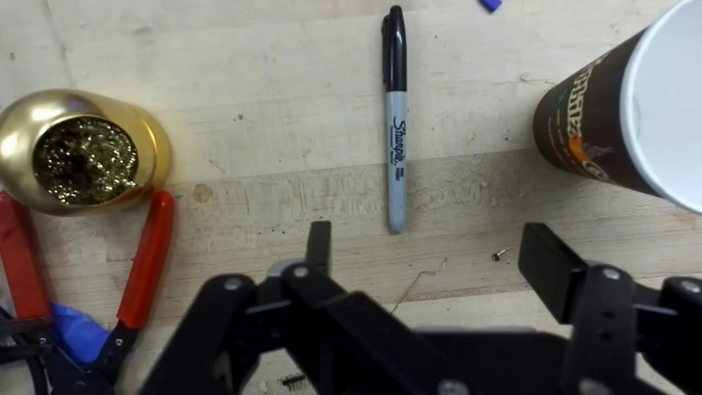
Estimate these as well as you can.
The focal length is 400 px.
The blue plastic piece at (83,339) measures 2.3 cm across.
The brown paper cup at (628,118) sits 14.9 cm from the camera.
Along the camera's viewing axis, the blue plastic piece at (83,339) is 26.3 cm out.
